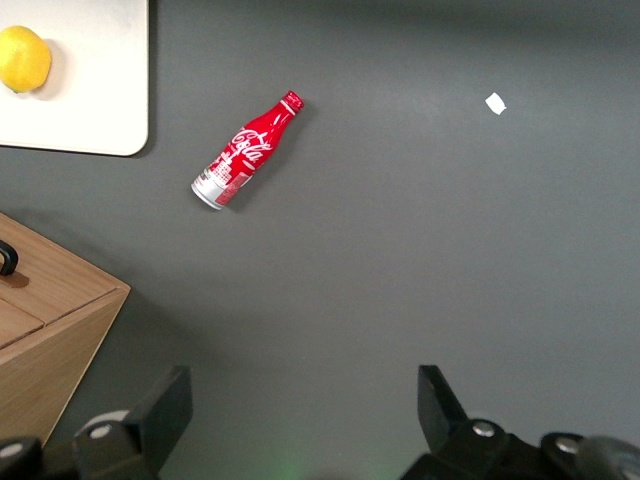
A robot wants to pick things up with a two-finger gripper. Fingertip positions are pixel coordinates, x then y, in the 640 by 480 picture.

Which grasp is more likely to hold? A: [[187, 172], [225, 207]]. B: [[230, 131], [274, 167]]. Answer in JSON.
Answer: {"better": "B", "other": "off_balance"}

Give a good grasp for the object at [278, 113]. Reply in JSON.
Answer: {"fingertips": [[233, 131], [271, 167]]}

